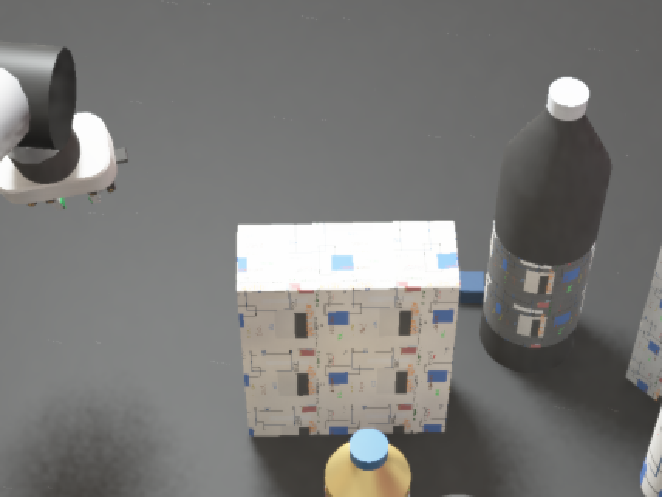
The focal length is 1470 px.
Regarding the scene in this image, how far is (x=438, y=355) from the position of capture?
3.967 feet

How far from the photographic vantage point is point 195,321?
54.30 inches

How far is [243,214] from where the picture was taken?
1.464 metres

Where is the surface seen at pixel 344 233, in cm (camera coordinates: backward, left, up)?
(-117.4, -1.0, 1.2)

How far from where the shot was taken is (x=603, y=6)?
1.659m

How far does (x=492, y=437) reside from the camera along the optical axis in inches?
51.01

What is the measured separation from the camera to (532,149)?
1.157m

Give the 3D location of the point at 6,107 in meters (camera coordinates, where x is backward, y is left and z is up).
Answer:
(-0.917, 0.200, 0.087)

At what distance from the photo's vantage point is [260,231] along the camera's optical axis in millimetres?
1175

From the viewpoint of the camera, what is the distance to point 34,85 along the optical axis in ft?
3.095

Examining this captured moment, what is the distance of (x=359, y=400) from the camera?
125.7cm
